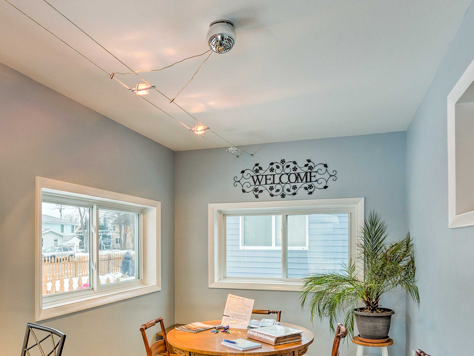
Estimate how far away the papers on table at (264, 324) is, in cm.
350.0
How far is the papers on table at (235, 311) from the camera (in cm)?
351.4
